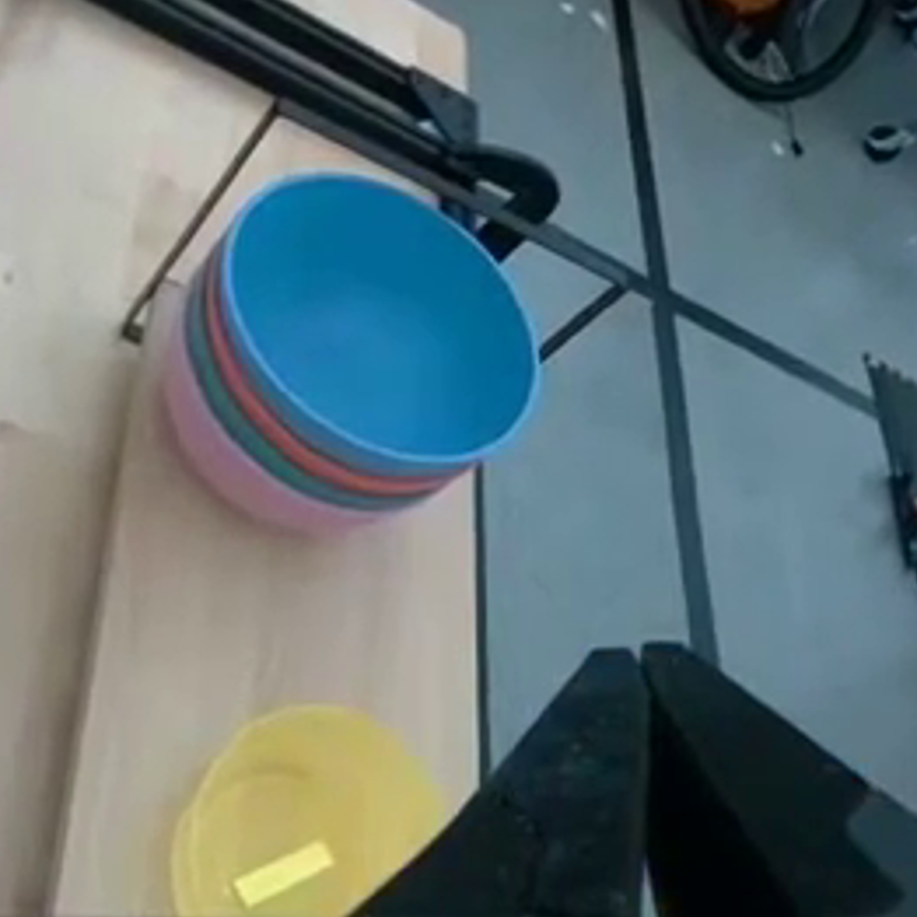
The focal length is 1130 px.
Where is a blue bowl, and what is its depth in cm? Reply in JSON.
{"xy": [376, 316], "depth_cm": 54.4}
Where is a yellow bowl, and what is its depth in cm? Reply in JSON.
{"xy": [309, 824], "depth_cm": 49.2}
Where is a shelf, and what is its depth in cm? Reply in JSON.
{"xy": [96, 666], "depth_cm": 46.6}
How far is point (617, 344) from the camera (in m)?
2.37
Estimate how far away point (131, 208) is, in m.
0.64
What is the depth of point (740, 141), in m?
3.16
